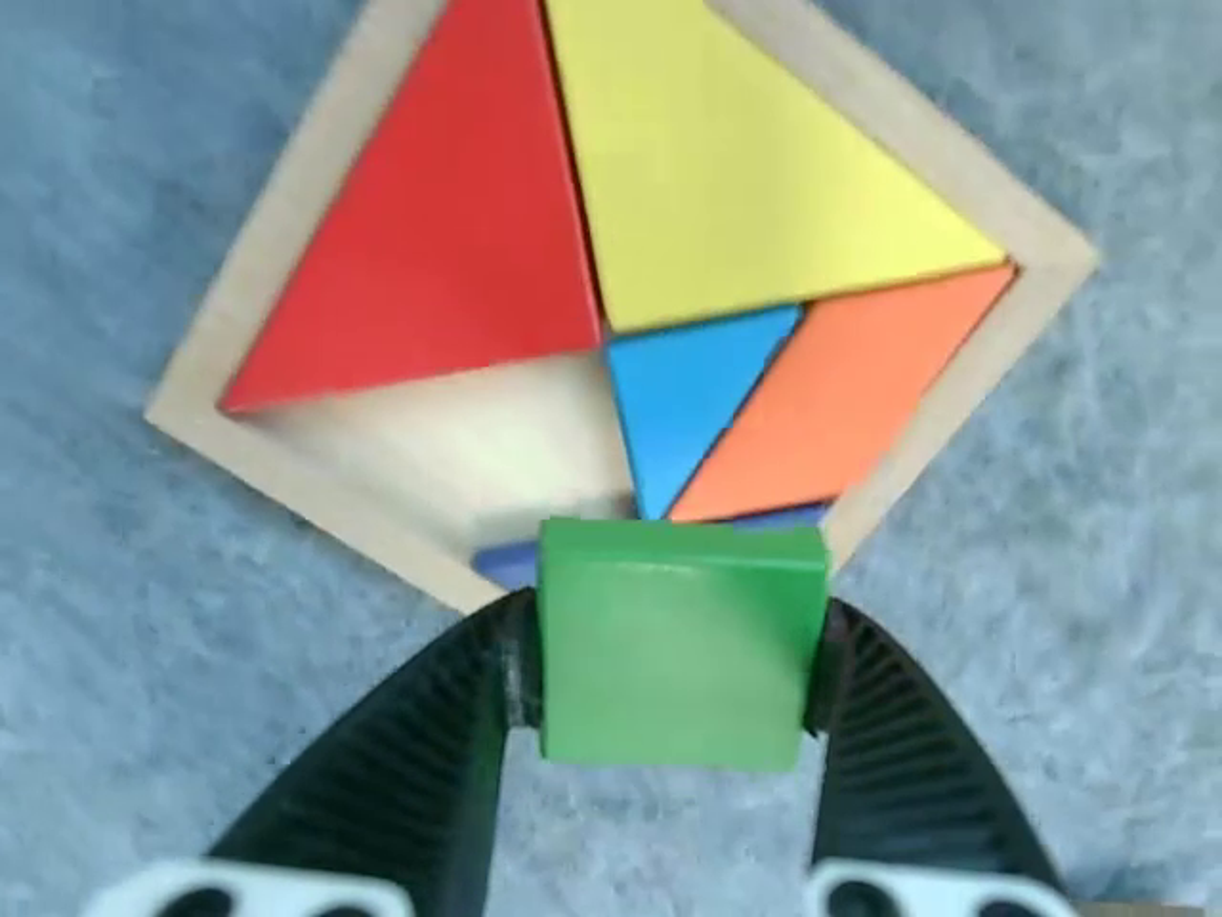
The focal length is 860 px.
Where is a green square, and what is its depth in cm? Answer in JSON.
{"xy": [680, 629], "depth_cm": 11.0}
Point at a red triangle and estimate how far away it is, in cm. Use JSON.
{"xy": [447, 258], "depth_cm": 14.4}
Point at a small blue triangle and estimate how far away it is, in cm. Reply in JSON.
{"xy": [684, 377], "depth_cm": 15.2}
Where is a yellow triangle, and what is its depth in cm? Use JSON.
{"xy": [736, 199], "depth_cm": 14.1}
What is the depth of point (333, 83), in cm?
13.5
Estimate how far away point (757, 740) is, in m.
0.118
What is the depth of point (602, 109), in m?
0.136
